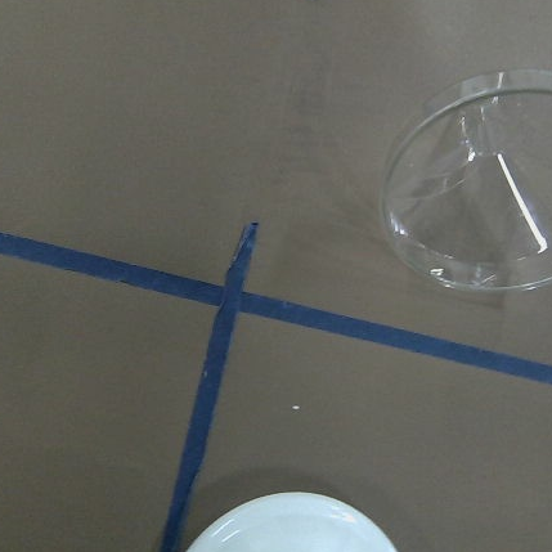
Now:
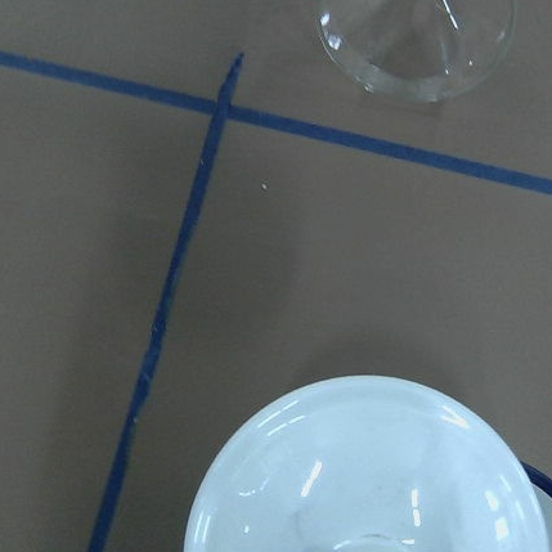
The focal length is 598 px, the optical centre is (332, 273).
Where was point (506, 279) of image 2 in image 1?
out of view
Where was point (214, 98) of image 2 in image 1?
[220, 282]
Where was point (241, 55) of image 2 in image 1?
[254, 225]
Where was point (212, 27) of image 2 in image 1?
[215, 187]
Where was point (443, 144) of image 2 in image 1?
[510, 342]
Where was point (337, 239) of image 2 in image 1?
[394, 477]
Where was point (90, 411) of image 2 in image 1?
out of view
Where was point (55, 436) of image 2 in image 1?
out of view
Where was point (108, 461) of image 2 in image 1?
out of view
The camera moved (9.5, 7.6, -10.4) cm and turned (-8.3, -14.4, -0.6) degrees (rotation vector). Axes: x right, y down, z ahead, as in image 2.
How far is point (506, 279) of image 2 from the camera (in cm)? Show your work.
Same point in image 1: out of view, so can't triangulate
Depth: about 37.4 cm
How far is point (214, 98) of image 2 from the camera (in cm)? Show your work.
Same point in image 1: (220, 282)
Lens distortion: small
Without the rotation = (220, 282) rotated by (8.3, 14.4, 0.6) degrees = (372, 195)
Shift in x = 372 - 214 = 158 px
Pixels from centre = 372 - 332 = 40 px
Depth = (focal length * move right - pixels from centre * move ahead) / shift = (598 * 9.5 - 40 * (-10.4)) / 158 = (5681 - (-416)) / 158 = 6097 / 158 = 38.6 cm
